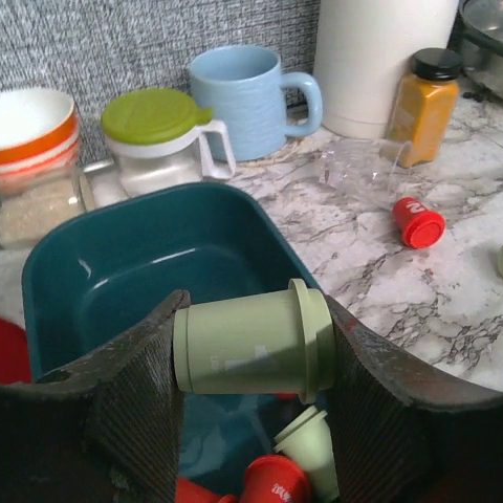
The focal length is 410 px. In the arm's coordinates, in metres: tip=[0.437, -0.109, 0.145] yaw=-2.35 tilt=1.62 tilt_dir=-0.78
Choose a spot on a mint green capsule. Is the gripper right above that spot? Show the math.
Mint green capsule: pixel (254, 341)
Where the gripper would land: (254, 433)
Error right in the picture ~ 0.005 m
Error up in the picture ~ -0.030 m (measured in the arm's xy plane; from this camera angle, the point appears above the landing spot)
Picture right, in the arm's axes = (cos(yaw), sin(yaw)) = (cos(-2.35), sin(-2.35)) = (-0.703, -0.711)
Picture up, in the arm's axes = (-sin(yaw), cos(yaw)) = (0.711, -0.703)
Move = error right * picture right + error up * picture up = 0.005 * (-0.703, -0.711) + (-0.030) * (0.711, -0.703) = (-0.025, 0.018) m
Target = tip + move = (0.437, -0.109) + (-0.025, 0.018) = (0.412, -0.091) m
Length of the move = sqrt((-0.025)**2 + 0.018**2) = 0.031 m
Lined up (within 0.02 m)? 0.031 >= 0.02, so no
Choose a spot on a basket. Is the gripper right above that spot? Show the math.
Basket: pixel (136, 272)
Where the gripper would land: (254, 433)
Error right in the picture ~ -0.095 m
Error up in the picture ~ 0.124 m
Picture right, in the arm's axes = (cos(yaw), sin(yaw)) = (cos(-2.35), sin(-2.35)) = (-0.703, -0.711)
Picture up, in the arm's axes = (-sin(yaw), cos(yaw)) = (0.711, -0.703)
Move = error right * picture right + error up * picture up = -0.095 * (-0.703, -0.711) + 0.124 * (0.711, -0.703) = (0.155, -0.020) m
Target = tip + move = (0.437, -0.109) + (0.155, -0.020) = (0.592, -0.129) m
Length of the move = sqrt(0.155**2 + (-0.020)**2) = 0.156 m
Lined up (within 0.02 m)? 0.156 >= 0.02, so no
